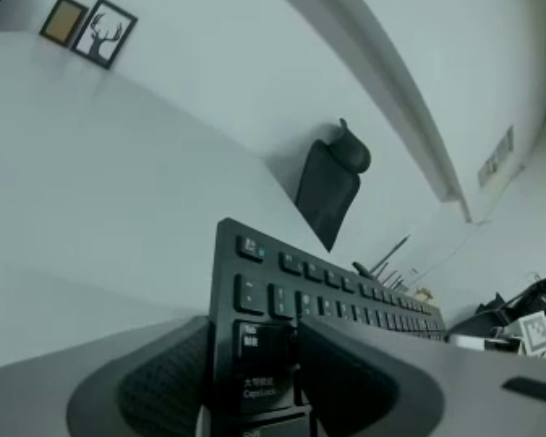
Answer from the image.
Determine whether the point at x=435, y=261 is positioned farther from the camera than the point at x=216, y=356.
Yes
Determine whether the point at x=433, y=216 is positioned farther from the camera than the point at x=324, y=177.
Yes
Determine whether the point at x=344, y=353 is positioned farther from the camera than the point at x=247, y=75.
No
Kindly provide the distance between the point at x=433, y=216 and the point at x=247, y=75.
68.9 inches
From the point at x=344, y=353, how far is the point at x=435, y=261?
108.3 inches
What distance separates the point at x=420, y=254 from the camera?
82.1 inches
